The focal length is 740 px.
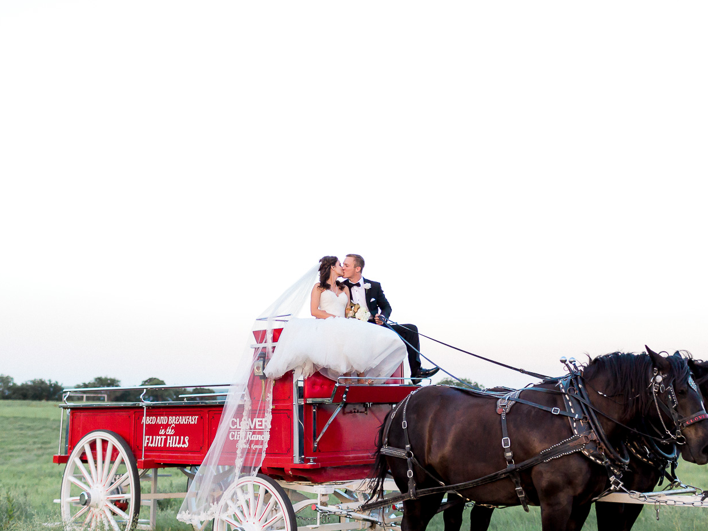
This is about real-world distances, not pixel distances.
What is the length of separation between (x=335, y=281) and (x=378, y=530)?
2870 millimetres

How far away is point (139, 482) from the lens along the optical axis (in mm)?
7941

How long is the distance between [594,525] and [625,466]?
541cm

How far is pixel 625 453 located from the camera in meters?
5.50

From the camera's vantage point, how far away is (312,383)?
6.76 m

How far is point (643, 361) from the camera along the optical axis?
18.1 feet

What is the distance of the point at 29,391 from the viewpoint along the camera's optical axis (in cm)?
5138

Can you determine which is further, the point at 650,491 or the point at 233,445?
the point at 233,445

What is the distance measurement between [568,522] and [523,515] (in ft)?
20.4

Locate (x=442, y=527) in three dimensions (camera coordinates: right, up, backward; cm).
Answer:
(129, -383, -1076)

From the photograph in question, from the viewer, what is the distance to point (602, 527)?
5.93 metres

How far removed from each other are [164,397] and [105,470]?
13839mm

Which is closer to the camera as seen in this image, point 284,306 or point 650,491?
point 650,491

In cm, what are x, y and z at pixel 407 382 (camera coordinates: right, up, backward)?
(55, -121, -754)

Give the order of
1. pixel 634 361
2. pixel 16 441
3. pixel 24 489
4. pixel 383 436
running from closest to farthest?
pixel 634 361, pixel 383 436, pixel 24 489, pixel 16 441

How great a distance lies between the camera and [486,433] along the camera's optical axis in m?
5.90

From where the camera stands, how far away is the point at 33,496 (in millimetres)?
14291

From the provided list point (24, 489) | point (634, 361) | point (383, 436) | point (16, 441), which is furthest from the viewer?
point (16, 441)

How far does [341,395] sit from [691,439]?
9.95 ft

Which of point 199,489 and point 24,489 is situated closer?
point 199,489

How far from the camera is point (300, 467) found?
6526 mm

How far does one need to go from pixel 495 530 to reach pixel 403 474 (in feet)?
13.0

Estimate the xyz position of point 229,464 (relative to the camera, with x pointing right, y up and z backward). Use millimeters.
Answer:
(-1199, -1932, -7198)
